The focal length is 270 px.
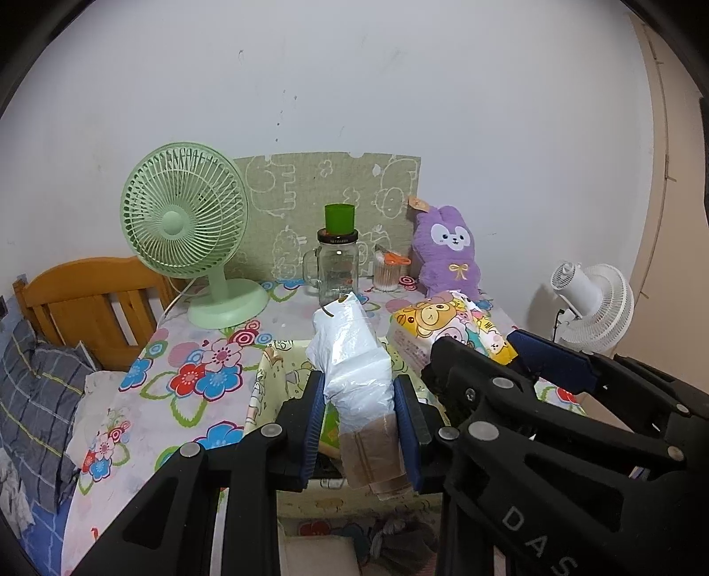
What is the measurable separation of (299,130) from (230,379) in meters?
0.475

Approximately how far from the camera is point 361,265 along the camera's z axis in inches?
24.67

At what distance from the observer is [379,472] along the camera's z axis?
3.92 inches

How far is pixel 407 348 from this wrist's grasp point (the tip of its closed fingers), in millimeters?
30

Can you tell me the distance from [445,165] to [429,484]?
0.617 metres

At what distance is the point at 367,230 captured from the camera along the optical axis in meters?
0.587

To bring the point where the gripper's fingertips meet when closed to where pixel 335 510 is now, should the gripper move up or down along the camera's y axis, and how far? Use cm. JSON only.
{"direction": "down", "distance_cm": 11.6}

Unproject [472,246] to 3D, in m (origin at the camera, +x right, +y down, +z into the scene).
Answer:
(0.244, -0.134, 0.532)

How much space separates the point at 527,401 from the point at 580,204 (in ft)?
3.003

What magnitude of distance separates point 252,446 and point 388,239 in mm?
580

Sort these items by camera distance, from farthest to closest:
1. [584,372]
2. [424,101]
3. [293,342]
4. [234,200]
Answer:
[424,101] > [234,200] > [293,342] > [584,372]

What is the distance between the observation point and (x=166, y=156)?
10.11 inches

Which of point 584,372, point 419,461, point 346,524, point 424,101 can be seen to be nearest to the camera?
point 419,461

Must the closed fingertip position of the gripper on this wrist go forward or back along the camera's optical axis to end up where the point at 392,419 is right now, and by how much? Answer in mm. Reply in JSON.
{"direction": "back", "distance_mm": 27}

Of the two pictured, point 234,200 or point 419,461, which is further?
point 234,200

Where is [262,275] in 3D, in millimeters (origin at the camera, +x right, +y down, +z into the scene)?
(-221, -80, 608)

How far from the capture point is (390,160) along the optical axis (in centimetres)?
51.0

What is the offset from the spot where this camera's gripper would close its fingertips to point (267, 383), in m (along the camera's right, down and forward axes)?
(-0.083, 0.033, 0.105)

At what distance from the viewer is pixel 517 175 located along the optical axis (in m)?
0.544

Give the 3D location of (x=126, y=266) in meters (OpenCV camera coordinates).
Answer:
(-0.578, -0.108, 0.493)

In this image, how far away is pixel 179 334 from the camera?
423 millimetres

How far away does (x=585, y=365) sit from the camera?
88 mm

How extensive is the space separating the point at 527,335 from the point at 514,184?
2.063ft

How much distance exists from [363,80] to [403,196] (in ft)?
0.905

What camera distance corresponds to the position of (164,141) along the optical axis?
0.397m

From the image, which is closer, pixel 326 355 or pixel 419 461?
pixel 419 461

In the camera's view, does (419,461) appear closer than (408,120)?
Yes
